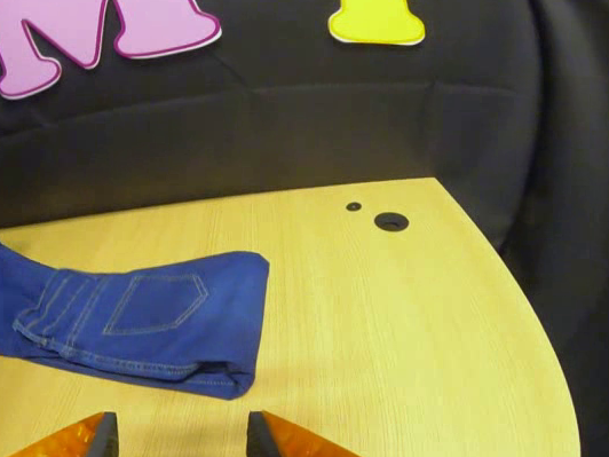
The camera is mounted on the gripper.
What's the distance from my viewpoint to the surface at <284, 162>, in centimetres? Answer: Around 62.5 cm
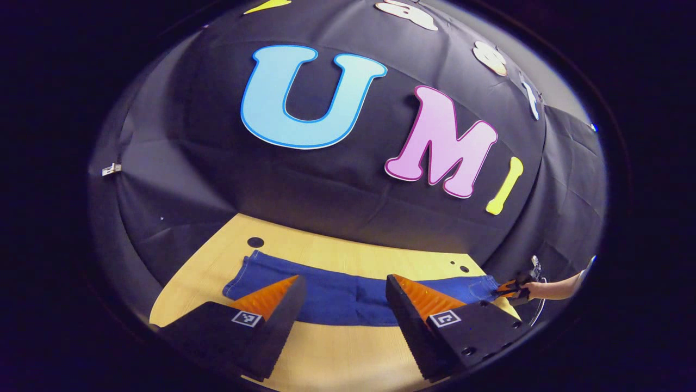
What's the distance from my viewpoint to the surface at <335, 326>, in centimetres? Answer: Around 28.4 cm
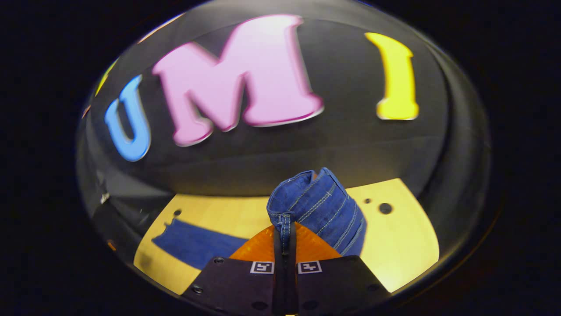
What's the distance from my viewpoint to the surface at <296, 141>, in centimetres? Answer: Around 35.9 cm
